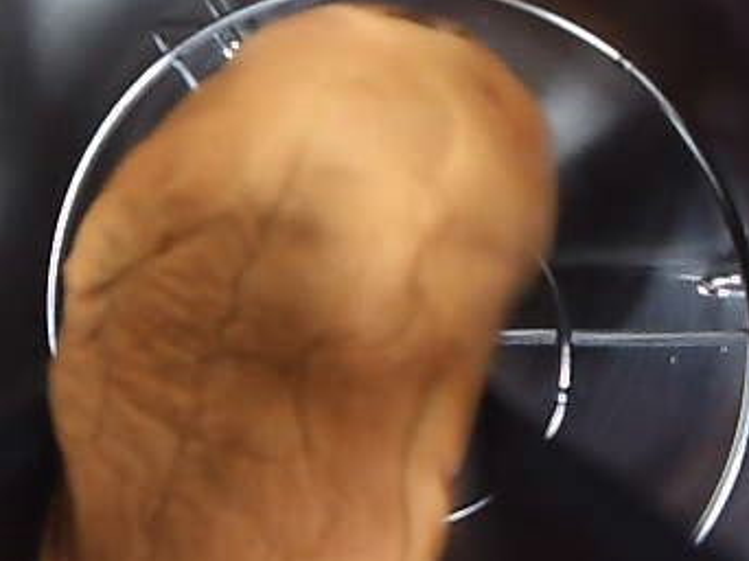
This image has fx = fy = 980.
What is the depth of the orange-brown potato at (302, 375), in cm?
10.1
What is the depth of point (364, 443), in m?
0.10
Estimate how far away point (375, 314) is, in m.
0.10
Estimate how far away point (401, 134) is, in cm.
10.0
